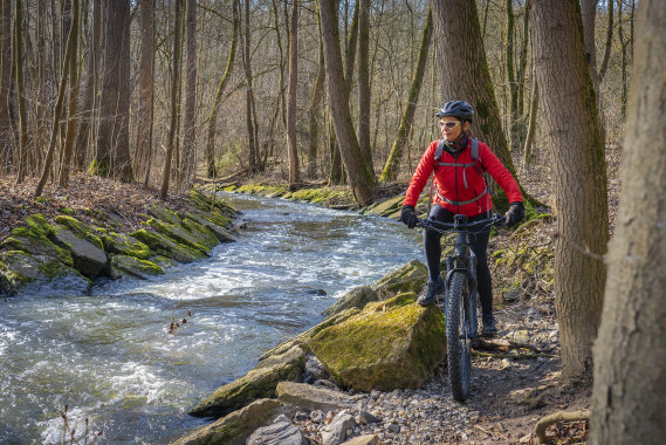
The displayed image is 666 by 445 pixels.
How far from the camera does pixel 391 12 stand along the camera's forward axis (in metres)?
25.0

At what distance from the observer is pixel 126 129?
16.3 metres

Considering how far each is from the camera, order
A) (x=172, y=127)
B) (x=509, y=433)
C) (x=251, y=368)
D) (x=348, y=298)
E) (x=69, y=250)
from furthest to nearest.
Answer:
(x=172, y=127) > (x=69, y=250) > (x=348, y=298) > (x=251, y=368) > (x=509, y=433)

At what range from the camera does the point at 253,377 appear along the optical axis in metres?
4.86

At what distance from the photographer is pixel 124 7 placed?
52.8 ft

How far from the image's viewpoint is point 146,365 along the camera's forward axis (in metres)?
5.68

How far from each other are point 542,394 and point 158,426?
286 cm

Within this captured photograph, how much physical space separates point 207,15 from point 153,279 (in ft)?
63.1

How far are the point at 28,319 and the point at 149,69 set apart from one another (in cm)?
1152

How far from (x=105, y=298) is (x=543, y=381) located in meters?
6.31

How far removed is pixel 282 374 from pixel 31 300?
4.65m

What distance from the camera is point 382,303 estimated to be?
5.47 metres

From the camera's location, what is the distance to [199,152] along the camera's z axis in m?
21.0

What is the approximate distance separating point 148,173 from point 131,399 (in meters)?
11.6

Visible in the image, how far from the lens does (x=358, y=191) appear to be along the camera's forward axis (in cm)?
1946

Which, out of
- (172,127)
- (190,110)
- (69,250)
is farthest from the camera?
(190,110)

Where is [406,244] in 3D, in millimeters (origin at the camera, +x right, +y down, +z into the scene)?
(1667, 490, 13087)

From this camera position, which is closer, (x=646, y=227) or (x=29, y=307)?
(x=646, y=227)

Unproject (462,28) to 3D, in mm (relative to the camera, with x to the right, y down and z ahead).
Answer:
(2029, -3026, 9042)

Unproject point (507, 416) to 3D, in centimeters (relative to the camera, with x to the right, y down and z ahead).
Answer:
(113, 126, 377)

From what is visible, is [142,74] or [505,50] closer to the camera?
[142,74]

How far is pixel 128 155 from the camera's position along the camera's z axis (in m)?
16.4

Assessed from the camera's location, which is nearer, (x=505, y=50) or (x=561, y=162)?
(x=561, y=162)
